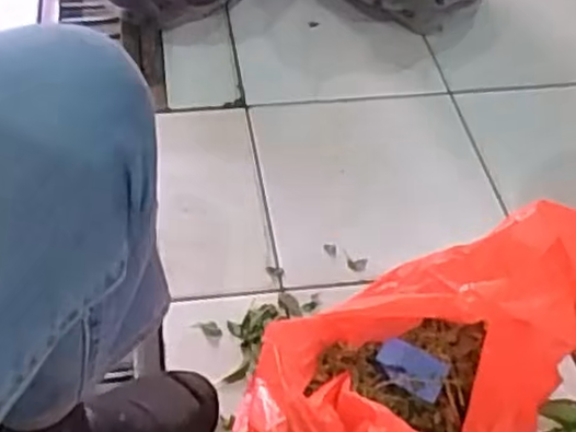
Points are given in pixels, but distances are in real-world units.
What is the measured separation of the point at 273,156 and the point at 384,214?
6.91 inches

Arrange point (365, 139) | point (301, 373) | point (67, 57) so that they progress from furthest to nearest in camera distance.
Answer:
point (365, 139) → point (301, 373) → point (67, 57)

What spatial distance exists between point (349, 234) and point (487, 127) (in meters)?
0.267

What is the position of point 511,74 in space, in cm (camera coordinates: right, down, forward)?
(33.4, -21.4, 115.2)

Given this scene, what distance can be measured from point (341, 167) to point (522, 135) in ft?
0.897

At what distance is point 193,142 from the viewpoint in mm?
1021

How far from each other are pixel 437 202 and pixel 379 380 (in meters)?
0.396

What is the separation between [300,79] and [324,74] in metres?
0.037

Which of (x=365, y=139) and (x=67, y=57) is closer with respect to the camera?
(x=67, y=57)

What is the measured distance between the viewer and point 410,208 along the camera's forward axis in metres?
1.083

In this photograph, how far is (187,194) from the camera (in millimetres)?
948

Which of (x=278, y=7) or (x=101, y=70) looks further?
(x=278, y=7)

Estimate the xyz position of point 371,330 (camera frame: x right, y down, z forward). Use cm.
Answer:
(7.4, 10.2, 71.0)

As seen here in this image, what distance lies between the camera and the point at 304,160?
1.092 metres

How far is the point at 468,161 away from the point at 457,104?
0.100 m

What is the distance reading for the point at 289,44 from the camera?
117.4 centimetres

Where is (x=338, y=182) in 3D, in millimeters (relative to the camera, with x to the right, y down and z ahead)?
(71, -50, 1090)

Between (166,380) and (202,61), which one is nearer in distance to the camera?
(166,380)

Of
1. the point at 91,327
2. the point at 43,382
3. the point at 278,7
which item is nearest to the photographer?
the point at 91,327

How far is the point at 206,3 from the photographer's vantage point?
1.120m

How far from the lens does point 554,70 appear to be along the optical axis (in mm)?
1162

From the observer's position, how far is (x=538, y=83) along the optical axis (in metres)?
1.153

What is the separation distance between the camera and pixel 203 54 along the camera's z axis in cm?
116.1
